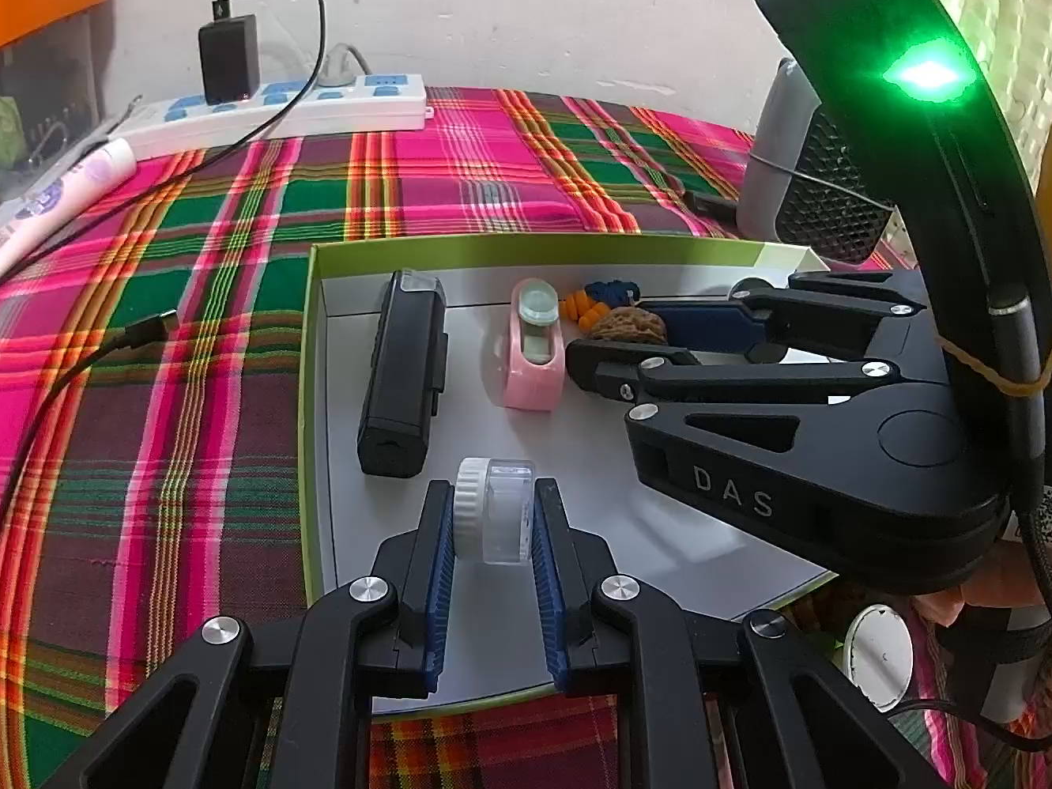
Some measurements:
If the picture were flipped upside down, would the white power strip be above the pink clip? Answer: No
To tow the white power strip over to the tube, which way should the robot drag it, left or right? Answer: Left
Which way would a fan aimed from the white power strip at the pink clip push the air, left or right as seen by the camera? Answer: Right
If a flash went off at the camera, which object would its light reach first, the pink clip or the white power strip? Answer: The pink clip
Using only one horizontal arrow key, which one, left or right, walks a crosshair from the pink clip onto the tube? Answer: Left
